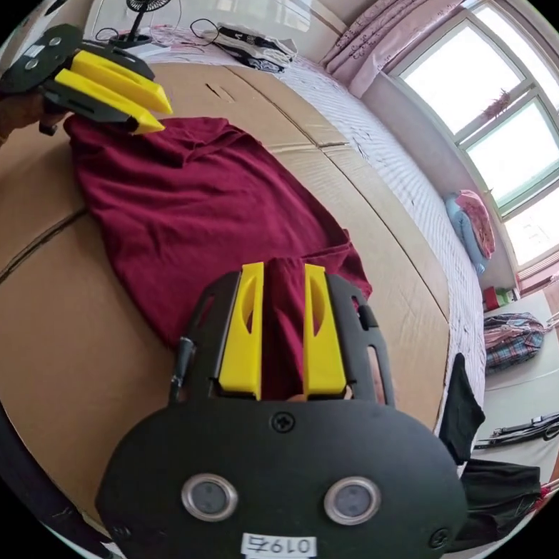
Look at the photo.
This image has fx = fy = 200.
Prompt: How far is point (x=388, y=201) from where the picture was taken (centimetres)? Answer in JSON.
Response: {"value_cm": 81.0}

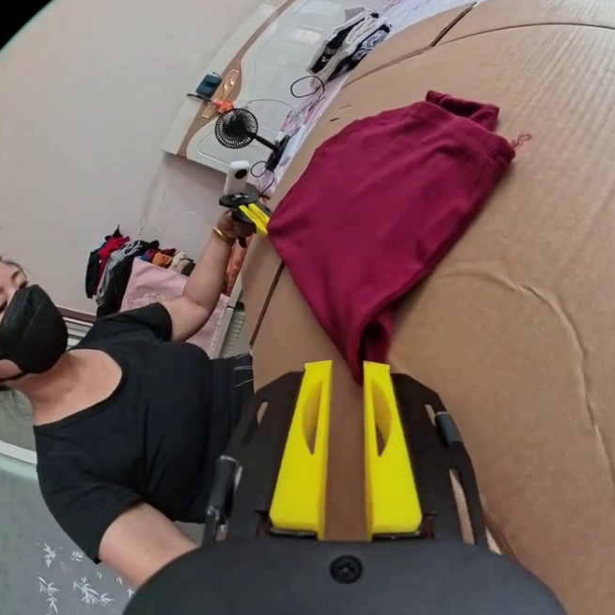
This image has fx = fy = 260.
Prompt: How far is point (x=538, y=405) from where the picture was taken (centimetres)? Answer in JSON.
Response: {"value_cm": 12.7}

